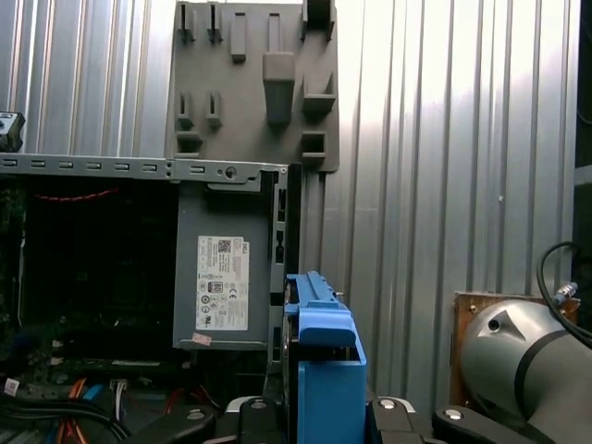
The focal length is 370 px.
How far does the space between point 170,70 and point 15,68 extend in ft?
0.640

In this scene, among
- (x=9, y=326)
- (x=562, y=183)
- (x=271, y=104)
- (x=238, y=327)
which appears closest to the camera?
(x=238, y=327)

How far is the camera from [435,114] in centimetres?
47.5

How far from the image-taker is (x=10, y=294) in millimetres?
432

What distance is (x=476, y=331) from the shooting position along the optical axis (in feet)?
1.446

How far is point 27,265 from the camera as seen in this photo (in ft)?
1.206

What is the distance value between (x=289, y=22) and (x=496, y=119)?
0.979 feet

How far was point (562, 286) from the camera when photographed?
47.3cm

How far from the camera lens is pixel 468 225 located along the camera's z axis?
1.548 ft

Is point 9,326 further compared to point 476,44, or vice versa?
point 476,44

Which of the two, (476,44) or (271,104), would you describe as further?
(476,44)

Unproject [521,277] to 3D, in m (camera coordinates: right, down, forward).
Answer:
(0.292, 0.065, 0.472)

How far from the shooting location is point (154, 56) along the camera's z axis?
0.464m

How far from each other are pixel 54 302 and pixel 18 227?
0.342 feet

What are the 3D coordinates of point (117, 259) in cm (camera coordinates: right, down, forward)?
(-21.5, 3.9, 43.5)

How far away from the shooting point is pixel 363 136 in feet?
1.547

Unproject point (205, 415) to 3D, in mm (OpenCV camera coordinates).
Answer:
(-25, 53, 101)

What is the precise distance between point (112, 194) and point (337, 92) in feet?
0.986

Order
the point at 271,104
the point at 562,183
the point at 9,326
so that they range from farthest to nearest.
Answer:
the point at 562,183 > the point at 9,326 > the point at 271,104

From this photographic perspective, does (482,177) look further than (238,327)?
Yes

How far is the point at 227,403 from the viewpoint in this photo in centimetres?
41.4

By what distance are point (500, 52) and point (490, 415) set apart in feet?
1.519

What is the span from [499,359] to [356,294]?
0.172m
